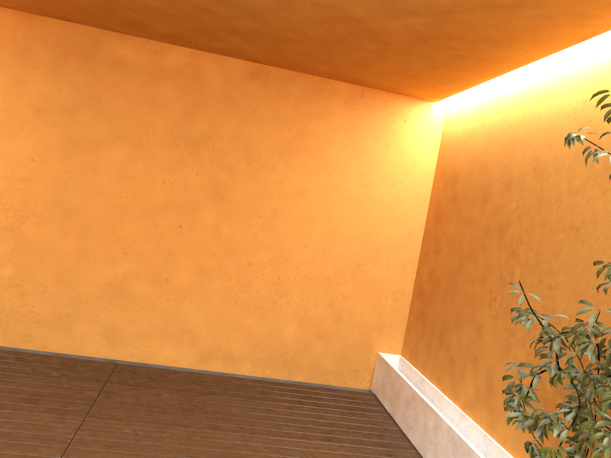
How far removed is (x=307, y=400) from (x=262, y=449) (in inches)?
44.6

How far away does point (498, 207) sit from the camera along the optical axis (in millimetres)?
4045

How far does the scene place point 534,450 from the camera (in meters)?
2.62

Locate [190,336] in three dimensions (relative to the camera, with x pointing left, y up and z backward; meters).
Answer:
(1.11, -1.04, -5.11)

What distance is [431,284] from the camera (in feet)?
16.4

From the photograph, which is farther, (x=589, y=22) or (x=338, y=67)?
(x=338, y=67)

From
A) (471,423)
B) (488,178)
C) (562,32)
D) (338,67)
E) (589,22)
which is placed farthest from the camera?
(338,67)

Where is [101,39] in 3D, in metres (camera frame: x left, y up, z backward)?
(1.85, 1.72, -4.79)

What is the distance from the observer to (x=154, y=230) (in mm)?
4982

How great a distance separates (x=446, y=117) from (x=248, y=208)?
2.19 metres

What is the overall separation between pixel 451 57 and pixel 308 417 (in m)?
3.07

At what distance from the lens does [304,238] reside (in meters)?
5.21

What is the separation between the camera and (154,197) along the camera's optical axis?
16.3 feet

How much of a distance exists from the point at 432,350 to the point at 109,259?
308 cm

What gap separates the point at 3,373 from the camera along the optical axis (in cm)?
421

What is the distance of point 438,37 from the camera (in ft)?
11.5

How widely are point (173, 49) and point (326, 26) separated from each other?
1.84m

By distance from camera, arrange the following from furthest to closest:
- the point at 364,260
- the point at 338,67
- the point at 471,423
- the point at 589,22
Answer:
the point at 364,260 > the point at 338,67 > the point at 471,423 > the point at 589,22

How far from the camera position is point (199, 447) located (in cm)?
358

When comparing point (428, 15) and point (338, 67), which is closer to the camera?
point (428, 15)

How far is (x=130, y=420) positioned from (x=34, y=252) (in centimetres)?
198

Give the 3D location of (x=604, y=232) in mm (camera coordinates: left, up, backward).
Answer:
(-1642, -21, -2909)

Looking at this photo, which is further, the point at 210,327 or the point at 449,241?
the point at 210,327
